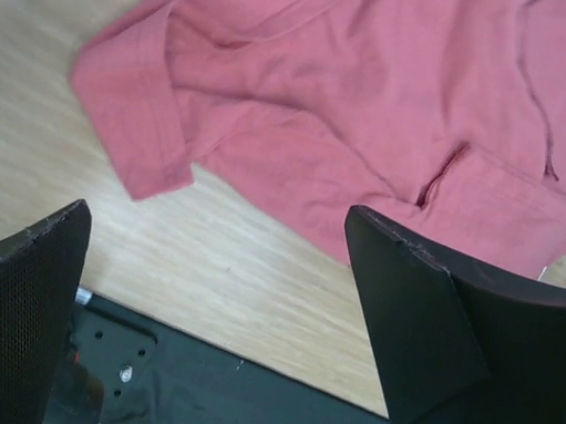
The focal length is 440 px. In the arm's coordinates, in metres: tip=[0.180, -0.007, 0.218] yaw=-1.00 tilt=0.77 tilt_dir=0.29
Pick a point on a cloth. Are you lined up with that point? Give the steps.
Cloth: at (374, 50)
Going straight down, the gripper lands at: (156, 148)
Gap right in the image ≈ 0.194 m
Gap up in the image ≈ 0.082 m
Image right, in the arm's axes = (cos(yaw), sin(yaw)) = (cos(-1.00), sin(-1.00)) = (0.540, -0.841)
Image up, in the arm's axes = (-sin(yaw), cos(yaw)) = (0.841, 0.540)
Move = gap right × image right + gap up × image up = 0.194 × (0.540, -0.841) + 0.082 × (0.841, 0.540) = (0.174, -0.119) m
Target = tip + move = (0.180, -0.007) + (0.174, -0.119) = (0.354, -0.126) m
Distance to move = √(0.174² + (-0.119)²) = 0.211 m
Lined up (within 0.02 m)? 0.211 ≥ 0.02, so no
